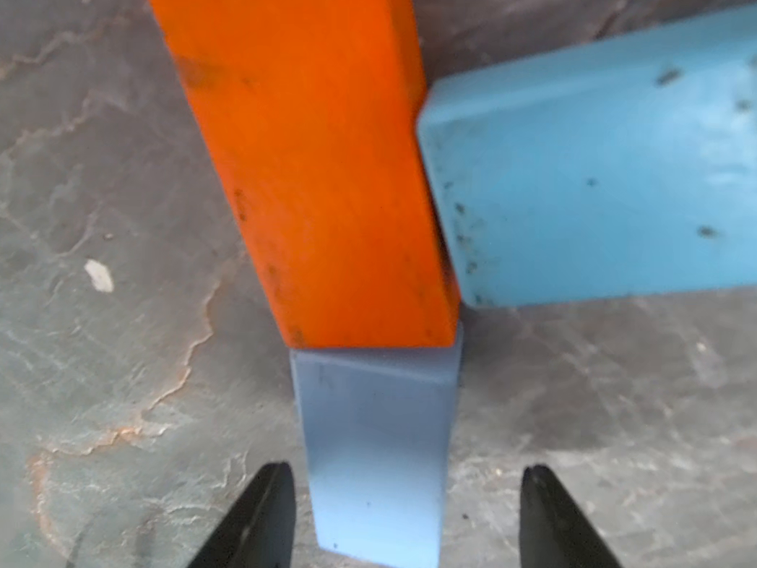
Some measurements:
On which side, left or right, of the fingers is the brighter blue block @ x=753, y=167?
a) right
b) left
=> a
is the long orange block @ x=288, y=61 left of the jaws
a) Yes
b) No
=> a
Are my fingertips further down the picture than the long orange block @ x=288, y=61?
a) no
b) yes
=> b
